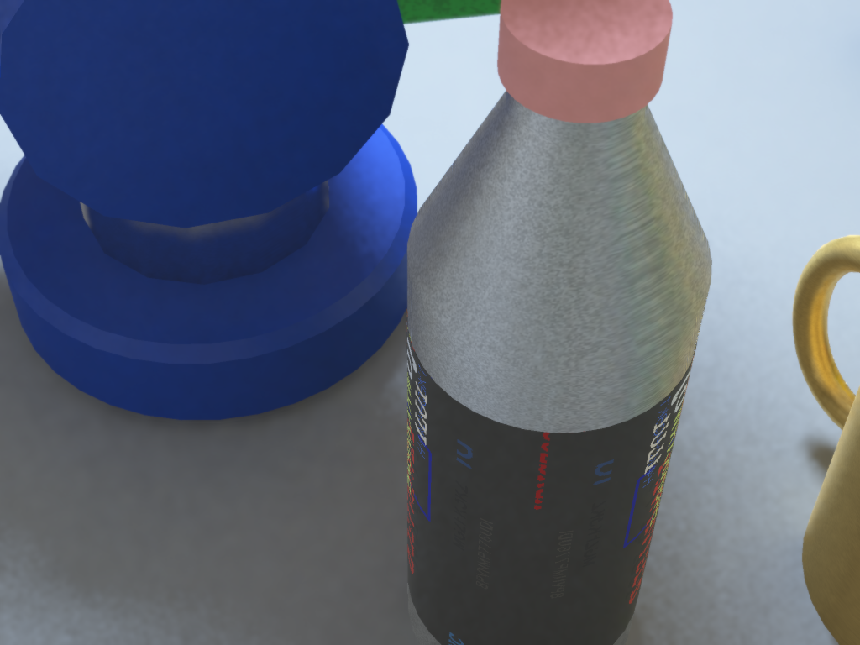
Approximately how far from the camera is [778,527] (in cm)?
42.3

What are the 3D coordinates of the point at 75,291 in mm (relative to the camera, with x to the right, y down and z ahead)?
(-106, -9, 433)

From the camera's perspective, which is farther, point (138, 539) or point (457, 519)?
point (138, 539)

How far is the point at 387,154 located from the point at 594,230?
0.21 m

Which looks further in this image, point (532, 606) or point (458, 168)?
point (532, 606)

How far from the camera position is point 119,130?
14.27 inches

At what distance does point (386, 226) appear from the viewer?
1.484 feet

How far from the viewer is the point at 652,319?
11.03 inches

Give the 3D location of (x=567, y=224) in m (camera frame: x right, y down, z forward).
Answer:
(0.025, -0.018, 0.267)

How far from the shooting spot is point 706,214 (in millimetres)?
507

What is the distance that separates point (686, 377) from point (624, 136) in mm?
68

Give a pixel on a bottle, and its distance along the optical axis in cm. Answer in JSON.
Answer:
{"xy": [550, 338], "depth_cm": 27.7}

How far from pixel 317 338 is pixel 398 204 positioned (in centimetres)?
5.6

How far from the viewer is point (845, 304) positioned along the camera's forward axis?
0.48 m

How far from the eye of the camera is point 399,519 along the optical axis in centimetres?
42.3

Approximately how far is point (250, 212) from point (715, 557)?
164 mm

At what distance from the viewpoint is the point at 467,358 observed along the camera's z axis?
28.7 centimetres

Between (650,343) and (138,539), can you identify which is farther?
(138,539)
